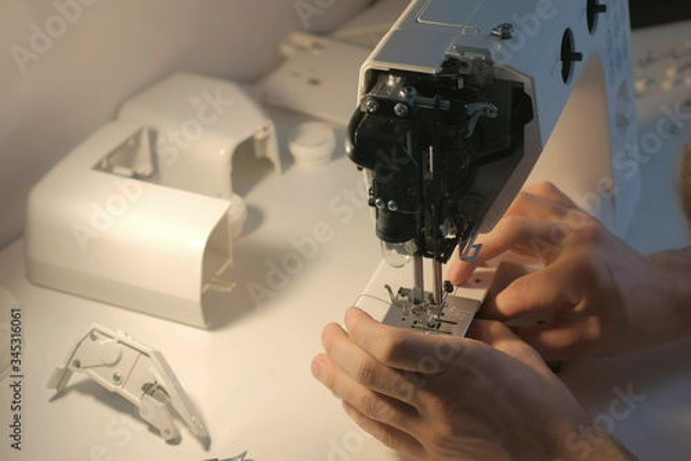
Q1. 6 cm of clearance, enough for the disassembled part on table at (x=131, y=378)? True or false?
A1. True.

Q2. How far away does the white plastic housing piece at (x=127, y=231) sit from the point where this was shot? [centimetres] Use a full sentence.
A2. In this image, the depth of the white plastic housing piece at (x=127, y=231) is roughly 112.2 cm.

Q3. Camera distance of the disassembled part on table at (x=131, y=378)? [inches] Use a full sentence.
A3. From the viewpoint of this photo, the disassembled part on table at (x=131, y=378) is 40.8 in away.

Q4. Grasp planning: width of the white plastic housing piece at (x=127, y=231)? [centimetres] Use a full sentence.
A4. The white plastic housing piece at (x=127, y=231) measures 12.9 cm across.

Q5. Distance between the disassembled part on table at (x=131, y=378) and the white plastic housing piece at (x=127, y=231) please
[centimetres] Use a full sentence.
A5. The white plastic housing piece at (x=127, y=231) lies at a distance from the disassembled part on table at (x=131, y=378) of about 13.2 cm.

